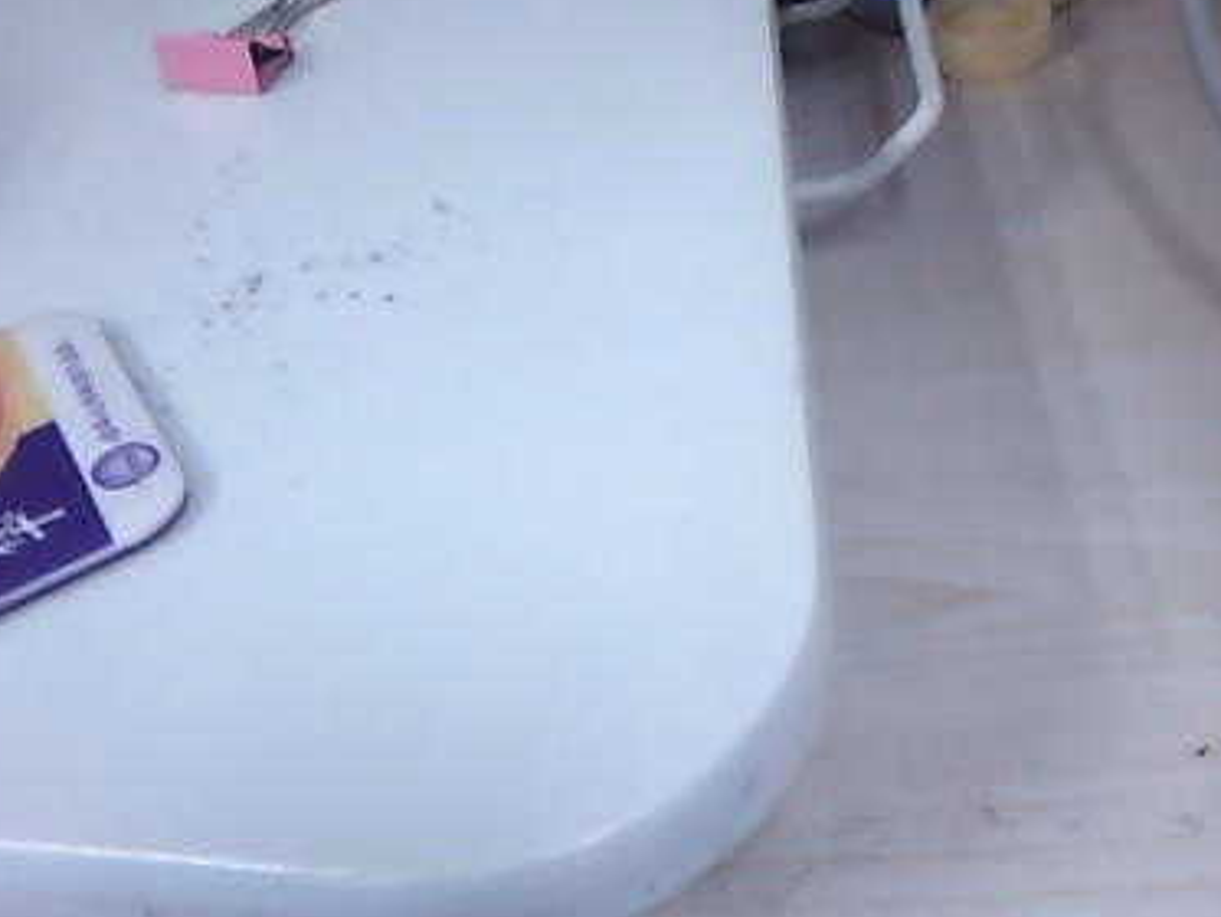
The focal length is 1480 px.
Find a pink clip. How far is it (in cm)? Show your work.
Location: (224, 63)
Edge pixels: (162, 63), (289, 63)
Size in pixels = 289 - 162 = 127 px
Actual size: about 2.8 cm
Distance = focal length * actual size / size in pixels = 1480 * 2.8 / 127 = 32.6 cm
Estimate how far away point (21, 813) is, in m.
0.187
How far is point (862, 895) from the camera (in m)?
0.224
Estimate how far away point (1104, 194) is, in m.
0.346
